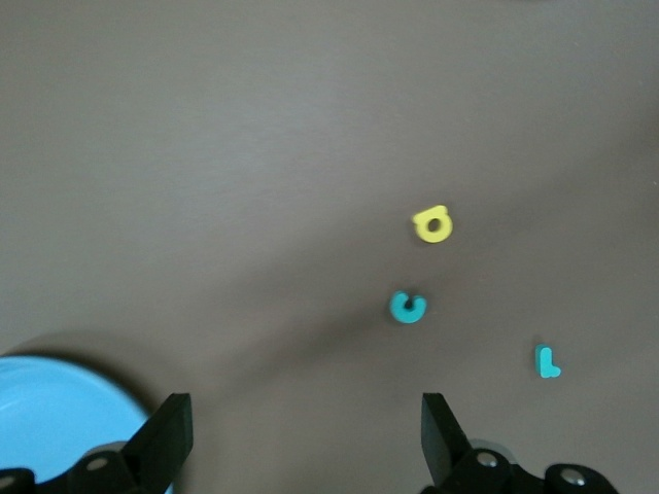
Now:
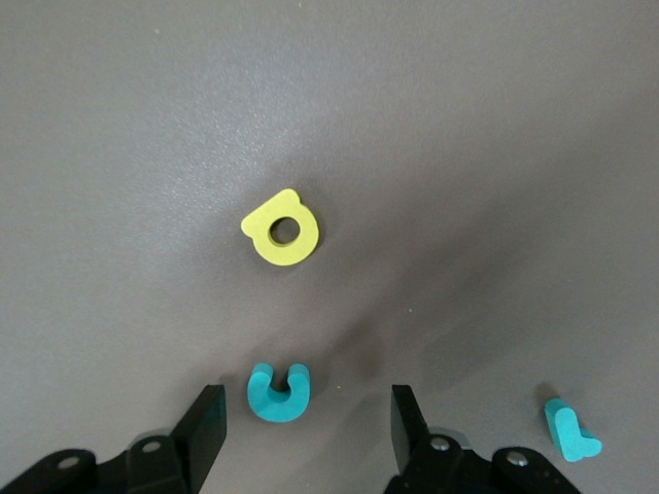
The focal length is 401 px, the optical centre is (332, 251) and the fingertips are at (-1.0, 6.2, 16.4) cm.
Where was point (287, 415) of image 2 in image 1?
[411, 319]
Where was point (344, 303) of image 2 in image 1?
[453, 267]
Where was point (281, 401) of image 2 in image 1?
[408, 311]
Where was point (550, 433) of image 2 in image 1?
[535, 362]
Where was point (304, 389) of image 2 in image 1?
[422, 308]
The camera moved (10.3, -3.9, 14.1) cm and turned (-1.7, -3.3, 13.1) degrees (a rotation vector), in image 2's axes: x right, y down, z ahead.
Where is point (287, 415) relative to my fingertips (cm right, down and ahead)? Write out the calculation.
Match in image 1: (411, 319)
Lens distortion: small
Without the rotation = (411, 319) rotated by (1.7, 3.3, -13.1) degrees = (447, 285)
Parallax in x = 447 - 287 = 160 px
Pixels from centre = 447 - 332 = 115 px
Depth = (focal length * move right - pixels from centre * move ahead) / parallax = (401 * 10.3 - 115 * 14.1) / 160 = (4130.3 - 1621.5) / 160 = 2508.8 / 160 = 15.7 cm
Right of the camera = (x - centre x) * depth / focal length = (287 - 332) * 15.7 / 401 = -1.8 cm
Down from the camera = (y - centre y) * depth / focal length = (415 - 251) * 15.7 / 401 = 6.4 cm
From the fingertips = (right, down, depth) - fingertips = (-1.8, 6.4, 15.7) - (-1.0, 6.2, 16.4) = (-0.8, 0.2, -0.7) cm
If I closed now, would that point be between the fingertips? yes
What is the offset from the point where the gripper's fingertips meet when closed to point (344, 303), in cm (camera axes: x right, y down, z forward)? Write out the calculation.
Match in image 1: (453, 267)
Lens distortion: small
Without the rotation = (453, 267) rotated by (1.7, 3.3, -13.1) degrees = (478, 224)
Parallax in x = 478 - 344 = 134 px
Pixels from centre = 478 - 332 = 146 px
Depth = (focal length * move right - pixels from centre * move ahead) / parallax = (401 * 10.3 - 146 * 14.1) / 134 = (4130.3 - 2058.6) / 134 = 2071.7 / 134 = 15.5 cm
Right of the camera = (x - centre x) * depth / focal length = (344 - 332) * 15.5 / 401 = 0.5 cm
Down from the camera = (y - centre y) * depth / focal length = (303 - 251) * 15.5 / 401 = 2.0 cm
From the fingertips = (right, down, depth) - fingertips = (0.5, 2.0, 15.5) - (-1.0, 6.2, 16.4) = (1.5, -4.2, -0.9) cm
If I closed now, would that point be between the fingertips? no
